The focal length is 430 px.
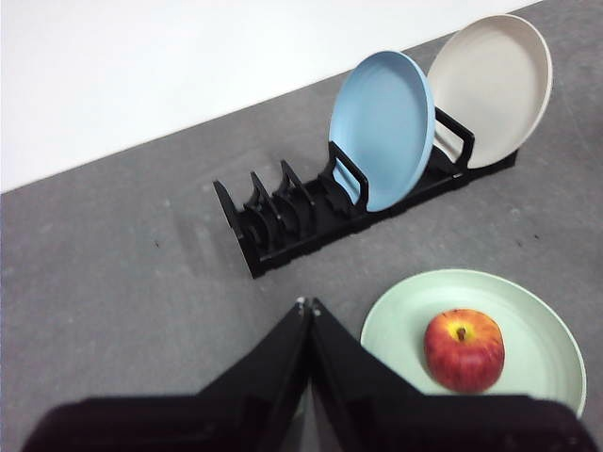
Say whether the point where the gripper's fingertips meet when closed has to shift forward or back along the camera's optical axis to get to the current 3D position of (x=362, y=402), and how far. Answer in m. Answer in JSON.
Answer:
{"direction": "back", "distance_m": 0.069}

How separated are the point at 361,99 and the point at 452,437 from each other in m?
0.57

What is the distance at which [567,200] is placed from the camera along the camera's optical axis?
548mm

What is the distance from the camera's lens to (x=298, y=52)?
2.663 ft

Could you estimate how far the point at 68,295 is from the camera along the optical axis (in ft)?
1.86

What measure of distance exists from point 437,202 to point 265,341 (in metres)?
0.52

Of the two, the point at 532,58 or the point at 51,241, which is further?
the point at 51,241

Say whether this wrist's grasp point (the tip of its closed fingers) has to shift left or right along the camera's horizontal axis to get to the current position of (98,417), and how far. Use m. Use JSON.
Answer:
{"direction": "left", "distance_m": 0.026}

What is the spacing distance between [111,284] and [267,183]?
0.859 feet

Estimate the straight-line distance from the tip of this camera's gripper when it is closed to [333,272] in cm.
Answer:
39.7

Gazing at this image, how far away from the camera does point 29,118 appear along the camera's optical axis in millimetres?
700

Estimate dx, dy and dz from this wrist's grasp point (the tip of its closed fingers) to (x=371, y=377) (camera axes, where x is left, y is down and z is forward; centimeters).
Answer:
(-1.2, 0.3, -4.8)

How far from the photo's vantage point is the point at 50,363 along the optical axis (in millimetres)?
500

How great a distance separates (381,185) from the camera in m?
0.54

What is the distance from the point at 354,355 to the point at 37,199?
0.79 metres

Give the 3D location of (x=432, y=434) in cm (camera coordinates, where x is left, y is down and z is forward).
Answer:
(-1.5, 2.5, 5.2)

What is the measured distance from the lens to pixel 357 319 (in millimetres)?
479

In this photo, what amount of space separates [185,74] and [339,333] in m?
0.75

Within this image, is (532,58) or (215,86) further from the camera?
(215,86)

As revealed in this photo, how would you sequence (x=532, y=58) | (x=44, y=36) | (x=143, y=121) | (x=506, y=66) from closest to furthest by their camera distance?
(x=532, y=58)
(x=506, y=66)
(x=44, y=36)
(x=143, y=121)

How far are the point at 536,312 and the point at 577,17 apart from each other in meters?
0.75

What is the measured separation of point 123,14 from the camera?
661 millimetres

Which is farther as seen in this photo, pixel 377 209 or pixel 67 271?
pixel 67 271

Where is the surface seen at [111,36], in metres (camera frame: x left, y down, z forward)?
(0.308, -0.298, 0.673)

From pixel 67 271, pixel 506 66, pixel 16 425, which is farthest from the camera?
pixel 67 271

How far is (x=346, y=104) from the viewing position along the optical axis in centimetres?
59.6

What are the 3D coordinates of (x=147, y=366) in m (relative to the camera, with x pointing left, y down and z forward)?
(0.179, 0.156, 0.477)
